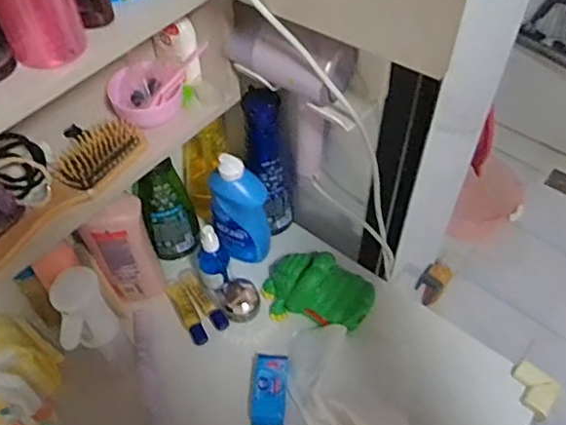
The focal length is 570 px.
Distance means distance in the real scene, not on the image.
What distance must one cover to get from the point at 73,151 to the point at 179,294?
27.2 cm

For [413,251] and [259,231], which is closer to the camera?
[259,231]

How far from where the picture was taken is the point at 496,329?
4.567ft

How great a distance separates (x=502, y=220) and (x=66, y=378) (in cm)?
135.6

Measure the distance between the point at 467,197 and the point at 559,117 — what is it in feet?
1.507

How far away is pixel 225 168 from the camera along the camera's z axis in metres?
0.712

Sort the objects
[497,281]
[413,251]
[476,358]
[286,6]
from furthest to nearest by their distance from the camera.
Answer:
[497,281]
[413,251]
[476,358]
[286,6]

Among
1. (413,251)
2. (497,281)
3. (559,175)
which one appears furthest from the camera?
(559,175)

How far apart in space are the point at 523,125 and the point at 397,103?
1.450m

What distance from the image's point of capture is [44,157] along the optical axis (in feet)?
1.903

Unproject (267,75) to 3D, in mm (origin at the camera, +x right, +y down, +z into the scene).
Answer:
(-17, -146, 607)

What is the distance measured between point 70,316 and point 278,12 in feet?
1.238

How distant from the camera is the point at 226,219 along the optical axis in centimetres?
76.5

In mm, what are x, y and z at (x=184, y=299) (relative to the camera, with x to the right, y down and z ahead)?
(-135, 119, 777)

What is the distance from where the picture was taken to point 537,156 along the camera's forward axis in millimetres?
1966

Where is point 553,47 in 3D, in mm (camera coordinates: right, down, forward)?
(817, -499, 1743)

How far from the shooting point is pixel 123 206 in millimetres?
654

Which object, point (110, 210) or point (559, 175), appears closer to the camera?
point (110, 210)

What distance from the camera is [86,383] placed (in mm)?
694

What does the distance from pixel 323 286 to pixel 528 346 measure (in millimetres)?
851

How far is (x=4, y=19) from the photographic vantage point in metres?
0.451

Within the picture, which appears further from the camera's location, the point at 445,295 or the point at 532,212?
the point at 532,212

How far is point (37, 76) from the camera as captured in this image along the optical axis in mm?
496
